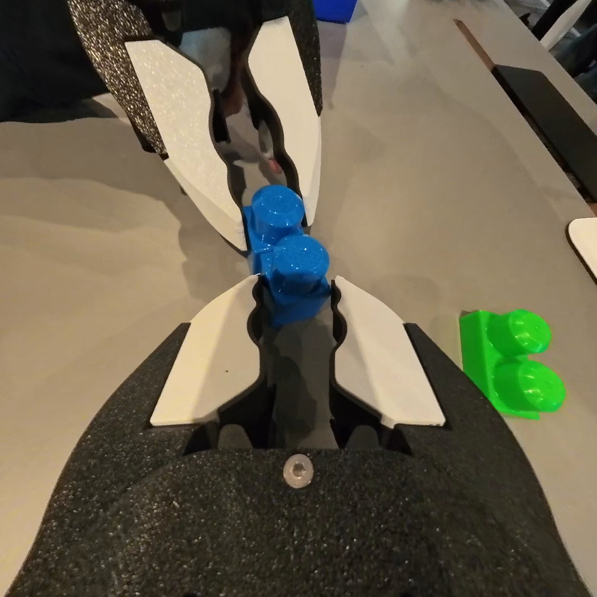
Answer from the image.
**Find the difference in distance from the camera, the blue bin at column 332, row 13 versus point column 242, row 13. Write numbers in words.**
Twenty centimetres

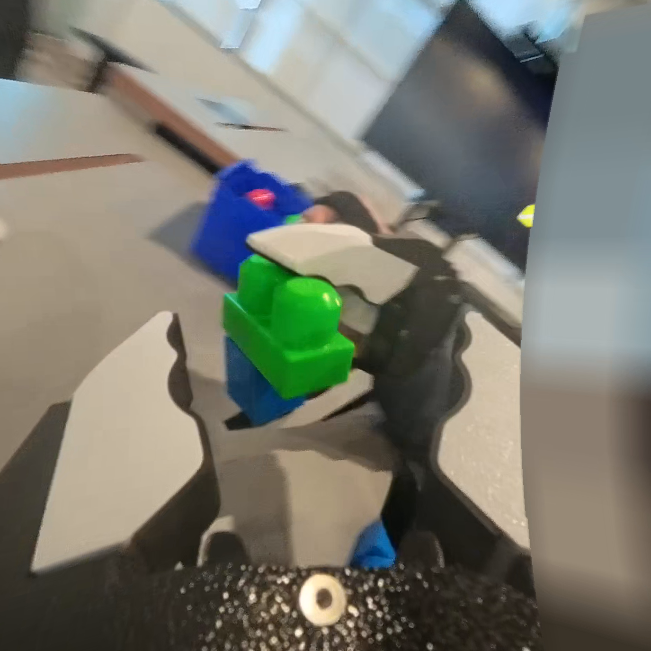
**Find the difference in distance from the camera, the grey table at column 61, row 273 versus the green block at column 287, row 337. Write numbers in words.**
Eighteen centimetres

